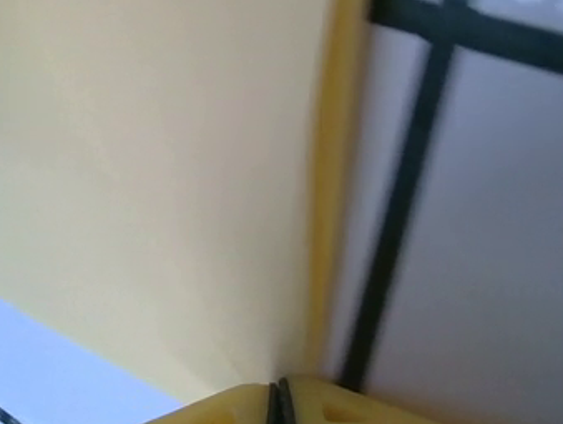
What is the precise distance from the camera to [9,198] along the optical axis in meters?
0.116

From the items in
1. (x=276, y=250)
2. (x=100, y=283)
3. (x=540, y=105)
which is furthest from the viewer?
(x=100, y=283)

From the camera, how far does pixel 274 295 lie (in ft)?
0.301

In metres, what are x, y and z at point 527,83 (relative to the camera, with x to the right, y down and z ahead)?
(0.025, -0.013, 0.066)

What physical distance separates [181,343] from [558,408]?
0.181 ft

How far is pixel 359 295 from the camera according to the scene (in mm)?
85

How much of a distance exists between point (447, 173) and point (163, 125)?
41 millimetres

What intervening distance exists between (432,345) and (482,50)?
36 mm

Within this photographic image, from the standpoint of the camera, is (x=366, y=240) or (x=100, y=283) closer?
(x=366, y=240)

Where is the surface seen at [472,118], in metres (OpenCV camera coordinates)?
(0.020, -0.010, 0.070)

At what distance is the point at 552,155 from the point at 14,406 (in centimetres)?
11.8

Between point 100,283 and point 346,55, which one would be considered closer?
point 346,55

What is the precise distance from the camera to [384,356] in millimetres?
86

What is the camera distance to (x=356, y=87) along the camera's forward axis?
7.6 cm

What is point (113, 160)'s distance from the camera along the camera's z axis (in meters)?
0.100

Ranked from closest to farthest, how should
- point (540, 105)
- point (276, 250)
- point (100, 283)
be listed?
point (540, 105) → point (276, 250) → point (100, 283)

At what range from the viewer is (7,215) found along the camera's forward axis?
0.387ft

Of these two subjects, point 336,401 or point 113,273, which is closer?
point 336,401

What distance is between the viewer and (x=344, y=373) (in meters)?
0.090

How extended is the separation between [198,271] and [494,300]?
0.140 ft

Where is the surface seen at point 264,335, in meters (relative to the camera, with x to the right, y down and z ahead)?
(-0.002, 0.017, 0.095)

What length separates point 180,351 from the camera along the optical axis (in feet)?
0.345
